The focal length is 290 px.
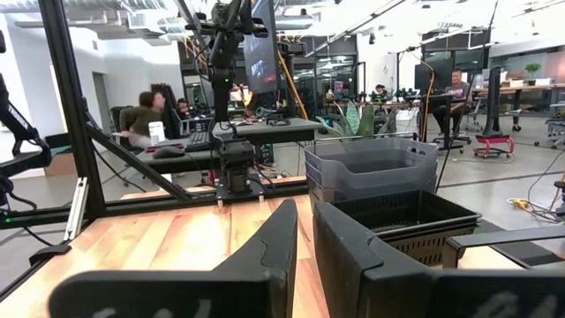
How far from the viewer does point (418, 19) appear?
480.5 cm

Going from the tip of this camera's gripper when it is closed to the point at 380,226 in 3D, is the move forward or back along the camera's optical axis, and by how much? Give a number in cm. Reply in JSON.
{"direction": "forward", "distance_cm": 32.8}

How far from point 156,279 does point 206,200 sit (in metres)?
0.726

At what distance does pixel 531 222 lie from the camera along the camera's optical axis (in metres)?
2.176

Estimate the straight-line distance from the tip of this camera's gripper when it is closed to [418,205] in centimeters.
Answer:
38.8

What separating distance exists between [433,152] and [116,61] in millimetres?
5158

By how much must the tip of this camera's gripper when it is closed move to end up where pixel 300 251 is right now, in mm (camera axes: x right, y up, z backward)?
(26, -139, -389)

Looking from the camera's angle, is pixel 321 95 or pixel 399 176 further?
pixel 321 95

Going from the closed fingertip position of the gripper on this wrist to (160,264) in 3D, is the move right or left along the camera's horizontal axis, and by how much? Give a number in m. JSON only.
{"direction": "left", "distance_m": 0.212}

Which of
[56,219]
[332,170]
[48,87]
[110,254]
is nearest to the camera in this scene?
[332,170]

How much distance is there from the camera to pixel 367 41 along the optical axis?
495.4 cm

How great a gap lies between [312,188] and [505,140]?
4446 millimetres

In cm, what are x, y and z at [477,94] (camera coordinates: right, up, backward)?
(304.0, 100.9, -437.7)

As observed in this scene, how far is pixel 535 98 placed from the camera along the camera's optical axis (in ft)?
15.698

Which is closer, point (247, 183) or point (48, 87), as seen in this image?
point (247, 183)

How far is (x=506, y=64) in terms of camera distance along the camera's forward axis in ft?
16.459

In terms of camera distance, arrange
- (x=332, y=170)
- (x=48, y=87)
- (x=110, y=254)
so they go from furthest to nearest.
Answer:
(x=48, y=87)
(x=110, y=254)
(x=332, y=170)

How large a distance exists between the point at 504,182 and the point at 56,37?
3787 millimetres

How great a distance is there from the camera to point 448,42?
15.910 ft

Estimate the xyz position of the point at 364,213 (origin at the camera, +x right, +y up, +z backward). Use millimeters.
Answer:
(126, -78, -427)

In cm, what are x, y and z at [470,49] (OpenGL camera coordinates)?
(317.1, 184.2, -473.3)

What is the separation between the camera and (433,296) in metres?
0.037

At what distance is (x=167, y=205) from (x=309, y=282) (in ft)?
1.469

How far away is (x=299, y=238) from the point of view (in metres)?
0.540

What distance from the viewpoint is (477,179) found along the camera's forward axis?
3164mm

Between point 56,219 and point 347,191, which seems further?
point 56,219

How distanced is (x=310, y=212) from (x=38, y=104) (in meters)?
4.772
